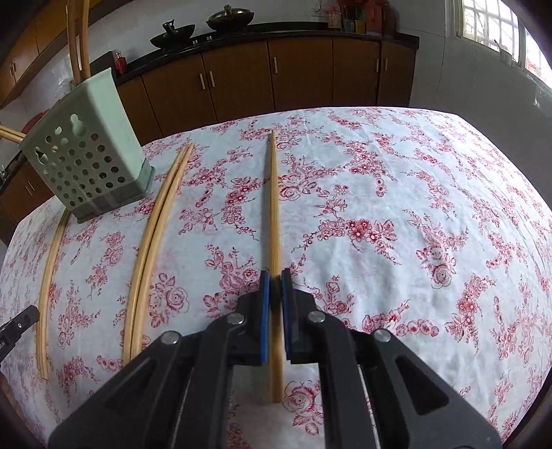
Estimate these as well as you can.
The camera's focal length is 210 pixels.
Estimate the camera's range to the spot at pixel (161, 316).
Answer: Looks like 11.7 cm.
Need depth of the spot at pixel (136, 107) from the camera.
Answer: The depth is 93.1 cm.
Need depth of the spot at pixel (297, 339) from the camera.
Answer: 6.8 cm, roughly.
What distance is there between the spot at pixel (297, 339) and the spot at pixel (370, 282)?
Answer: Close to 7.5 cm.
Estimate the camera's range to the spot at pixel (370, 282).
Answer: 12.1 cm, roughly.
